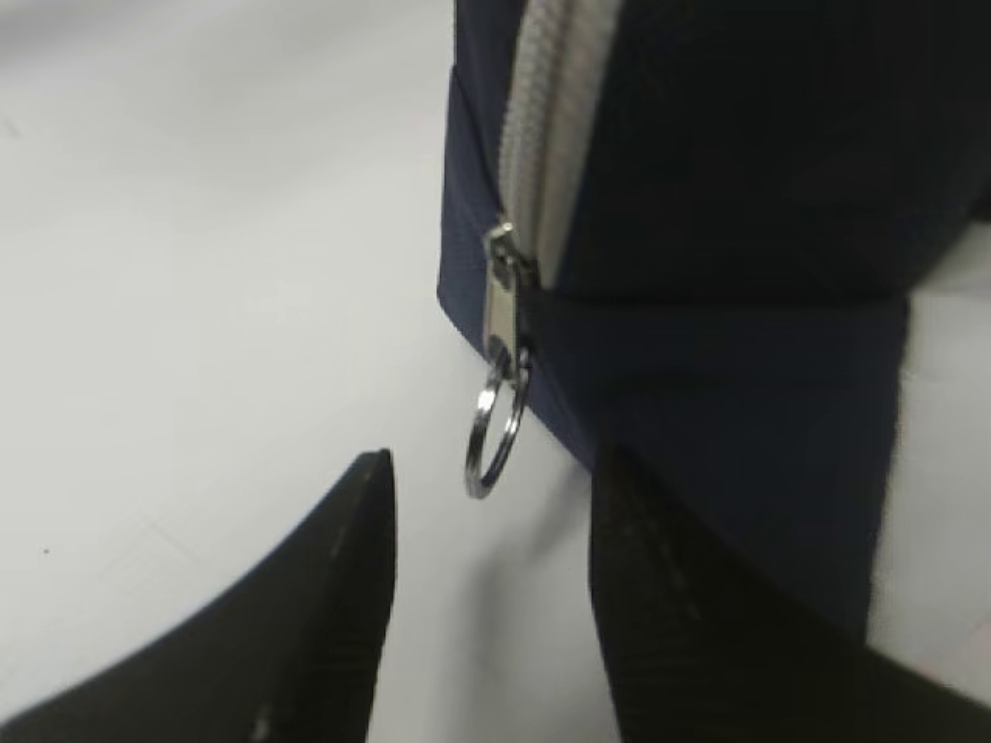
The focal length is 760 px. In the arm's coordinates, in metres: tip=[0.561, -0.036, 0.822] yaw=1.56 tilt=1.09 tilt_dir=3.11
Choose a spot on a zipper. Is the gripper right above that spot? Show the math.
Zipper: pixel (569, 39)
Spot straight below the gripper: (476, 627)
Offset right in the image: about 0.004 m
Offset up in the image: about 0.014 m
Image right, in the arm's axes = (cos(yaw), sin(yaw)) = (cos(1.56), sin(1.56)) = (0.011, 1.000)
Image up, in the arm's axes = (-sin(yaw), cos(yaw)) = (-1.000, 0.011)
Move = offset right * image right + offset up * image up = 0.004 * (0.011, 1.000) + 0.014 * (-1.000, 0.011) = (-0.014, 0.004) m
New position = tip + move = (0.561, -0.036) + (-0.014, 0.004) = (0.547, -0.032) m
Distance to move = sqrt((-0.014)^2 + 0.004^2) = 0.015 m
Lined up (within 0.02 m)? 0.015 < 0.02, so yes
